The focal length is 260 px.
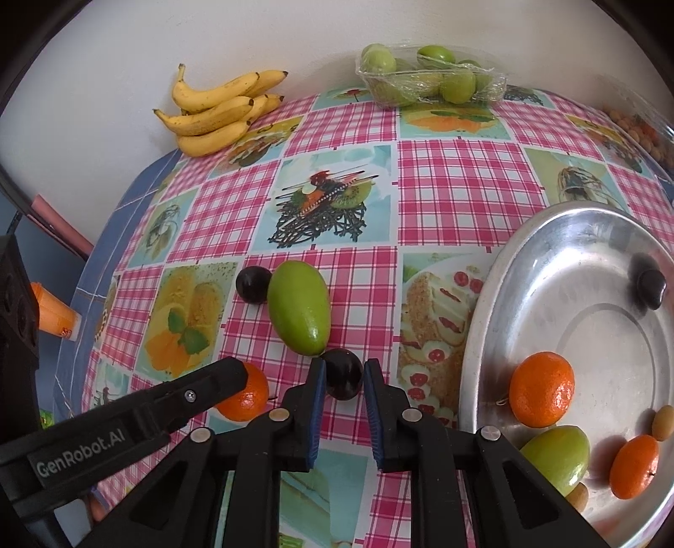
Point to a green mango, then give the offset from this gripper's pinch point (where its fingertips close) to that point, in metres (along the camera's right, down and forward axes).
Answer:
(299, 308), offset (-0.023, -0.031, 0.006)

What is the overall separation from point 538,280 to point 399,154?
0.157 meters

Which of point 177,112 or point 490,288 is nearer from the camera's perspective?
point 490,288

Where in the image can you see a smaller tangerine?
[633, 466]

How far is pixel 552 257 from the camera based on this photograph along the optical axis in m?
0.121

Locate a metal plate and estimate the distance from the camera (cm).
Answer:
(497, 295), 10.4 cm

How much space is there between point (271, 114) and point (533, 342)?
1.485 ft

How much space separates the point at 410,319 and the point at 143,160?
75.4cm

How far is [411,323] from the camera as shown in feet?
0.473

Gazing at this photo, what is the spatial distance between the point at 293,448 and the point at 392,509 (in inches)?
3.37

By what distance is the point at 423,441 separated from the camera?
0.217 feet

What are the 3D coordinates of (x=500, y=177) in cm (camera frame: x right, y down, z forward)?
(12.9, -9.7, 16.6)

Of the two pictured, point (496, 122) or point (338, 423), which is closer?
point (338, 423)

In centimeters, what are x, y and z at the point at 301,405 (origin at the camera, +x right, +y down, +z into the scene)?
(-1.5, 3.9, 8.8)

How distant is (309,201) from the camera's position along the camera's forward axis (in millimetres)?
209

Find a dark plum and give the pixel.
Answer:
(651,289)

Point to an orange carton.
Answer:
[54, 313]

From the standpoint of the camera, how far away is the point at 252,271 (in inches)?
6.52

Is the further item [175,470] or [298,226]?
[298,226]

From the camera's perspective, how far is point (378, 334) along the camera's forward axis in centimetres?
14.7

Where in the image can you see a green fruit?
(556, 457)

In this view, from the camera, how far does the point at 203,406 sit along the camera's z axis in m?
0.094

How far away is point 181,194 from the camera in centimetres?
29.9
